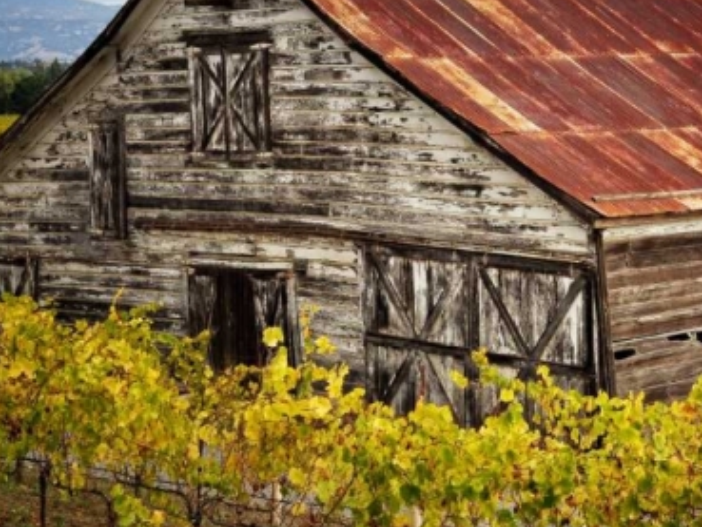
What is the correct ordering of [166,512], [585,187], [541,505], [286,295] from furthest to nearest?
[286,295]
[585,187]
[166,512]
[541,505]

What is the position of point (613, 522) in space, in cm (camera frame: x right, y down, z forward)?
(128, 126, 815)

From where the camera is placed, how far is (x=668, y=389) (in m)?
17.3

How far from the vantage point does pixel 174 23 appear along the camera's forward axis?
69.7 feet

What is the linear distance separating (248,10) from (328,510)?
12.1 metres

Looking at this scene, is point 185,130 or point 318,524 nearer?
point 318,524

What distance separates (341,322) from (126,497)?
9.57 metres

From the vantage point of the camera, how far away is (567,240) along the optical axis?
54.9 feet

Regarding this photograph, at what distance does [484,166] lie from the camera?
689 inches

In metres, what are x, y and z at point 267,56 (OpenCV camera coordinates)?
(-1.00, -2.47, 20.05)

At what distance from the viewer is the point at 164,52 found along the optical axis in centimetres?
2144

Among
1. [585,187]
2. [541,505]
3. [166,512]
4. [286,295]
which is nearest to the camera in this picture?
[541,505]

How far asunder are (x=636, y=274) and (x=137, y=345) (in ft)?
16.7

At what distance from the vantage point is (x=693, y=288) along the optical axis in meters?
17.5

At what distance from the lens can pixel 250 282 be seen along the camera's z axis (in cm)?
2090

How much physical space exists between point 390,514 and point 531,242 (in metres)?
8.94

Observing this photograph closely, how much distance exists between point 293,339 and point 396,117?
3265 millimetres

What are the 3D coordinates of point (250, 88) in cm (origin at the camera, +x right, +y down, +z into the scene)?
(-121, -211, 2032)

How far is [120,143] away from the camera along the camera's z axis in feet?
73.0

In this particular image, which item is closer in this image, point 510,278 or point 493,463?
point 493,463

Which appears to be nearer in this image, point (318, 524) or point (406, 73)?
point (318, 524)

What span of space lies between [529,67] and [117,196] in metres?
5.99

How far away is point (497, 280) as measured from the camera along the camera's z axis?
17.5 m
